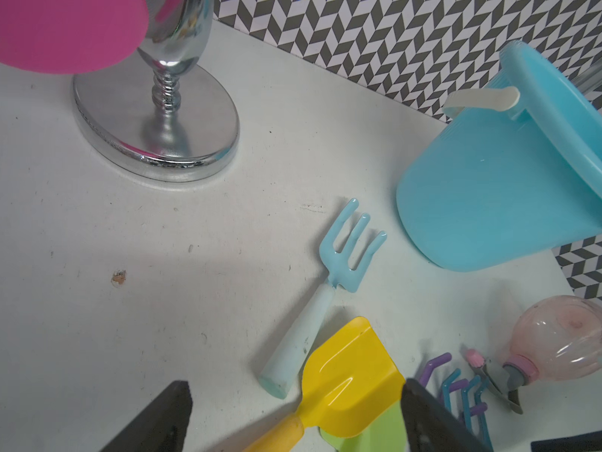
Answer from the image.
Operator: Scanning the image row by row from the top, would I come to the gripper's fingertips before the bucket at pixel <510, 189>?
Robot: no
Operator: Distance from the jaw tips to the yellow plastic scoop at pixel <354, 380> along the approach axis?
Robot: 8.2 cm
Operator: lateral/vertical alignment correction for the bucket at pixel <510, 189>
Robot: right by 21.8 cm, up by 2.0 cm
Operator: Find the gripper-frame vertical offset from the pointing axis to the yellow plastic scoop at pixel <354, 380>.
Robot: down by 11.4 cm
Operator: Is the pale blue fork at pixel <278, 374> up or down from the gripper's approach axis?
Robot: down
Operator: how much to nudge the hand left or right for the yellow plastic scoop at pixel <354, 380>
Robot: right by 6.6 cm
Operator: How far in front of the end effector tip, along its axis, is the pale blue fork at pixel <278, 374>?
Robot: 6.6 cm
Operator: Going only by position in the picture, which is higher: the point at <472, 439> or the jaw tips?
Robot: the jaw tips
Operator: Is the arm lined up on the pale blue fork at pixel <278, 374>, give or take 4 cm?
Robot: no
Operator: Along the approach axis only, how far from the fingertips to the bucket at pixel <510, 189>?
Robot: 17.0 cm
